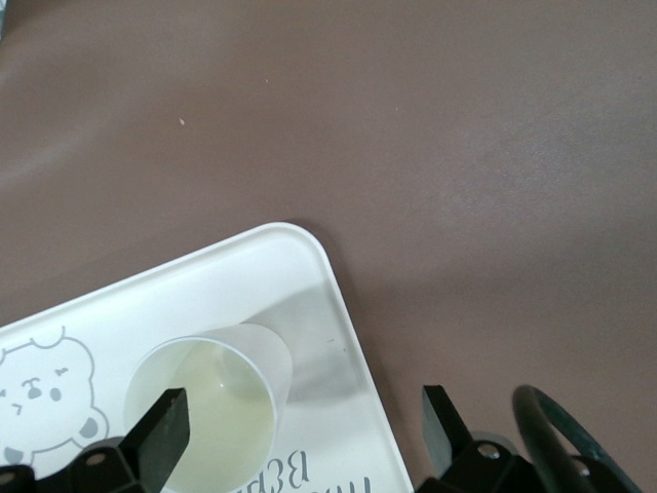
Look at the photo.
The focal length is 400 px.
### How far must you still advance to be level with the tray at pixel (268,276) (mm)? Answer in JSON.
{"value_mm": 104}

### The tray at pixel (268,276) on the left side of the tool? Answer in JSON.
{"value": true}

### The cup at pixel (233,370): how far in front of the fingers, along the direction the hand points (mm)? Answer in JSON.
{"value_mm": 93}

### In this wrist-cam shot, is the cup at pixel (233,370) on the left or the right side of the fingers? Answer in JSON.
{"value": "left"}

